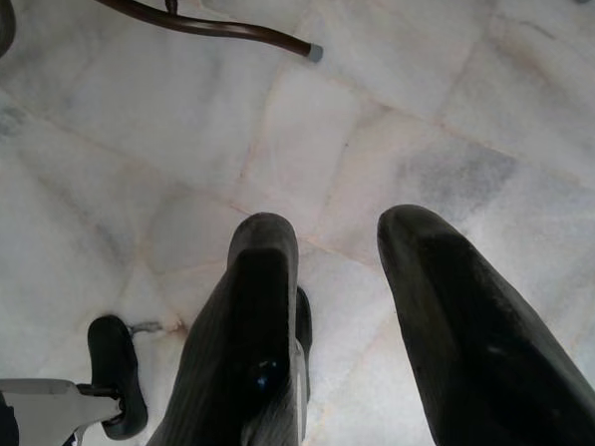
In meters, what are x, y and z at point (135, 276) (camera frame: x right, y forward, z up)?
(-0.275, 0.676, -0.091)

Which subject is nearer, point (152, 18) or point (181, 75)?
point (152, 18)

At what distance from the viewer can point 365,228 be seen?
64.6cm

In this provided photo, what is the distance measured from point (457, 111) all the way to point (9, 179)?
786 millimetres

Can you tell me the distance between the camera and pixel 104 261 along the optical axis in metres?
0.683

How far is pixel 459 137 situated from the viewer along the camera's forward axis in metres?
0.642

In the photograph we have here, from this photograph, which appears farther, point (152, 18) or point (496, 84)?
point (496, 84)

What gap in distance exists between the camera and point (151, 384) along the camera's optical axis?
66.5 cm

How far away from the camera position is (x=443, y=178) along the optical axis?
0.641 metres

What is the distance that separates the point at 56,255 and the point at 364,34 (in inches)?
25.54

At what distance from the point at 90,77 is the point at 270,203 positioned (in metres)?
0.402

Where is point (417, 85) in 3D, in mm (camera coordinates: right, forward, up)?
(195, 650, 224)

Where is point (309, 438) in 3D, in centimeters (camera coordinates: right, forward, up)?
(1.9, 64.3, -34.3)

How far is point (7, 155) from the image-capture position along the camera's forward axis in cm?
71.2

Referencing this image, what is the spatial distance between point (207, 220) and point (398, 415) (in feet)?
1.425

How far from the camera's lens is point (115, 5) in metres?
0.495

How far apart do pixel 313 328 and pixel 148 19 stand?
1.681 feet

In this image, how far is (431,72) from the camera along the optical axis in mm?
649

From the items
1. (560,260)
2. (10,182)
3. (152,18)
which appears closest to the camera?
(152,18)

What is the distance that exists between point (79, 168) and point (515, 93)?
2.441ft

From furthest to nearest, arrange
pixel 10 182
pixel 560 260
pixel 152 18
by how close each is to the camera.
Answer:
pixel 10 182, pixel 560 260, pixel 152 18

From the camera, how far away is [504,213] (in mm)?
633
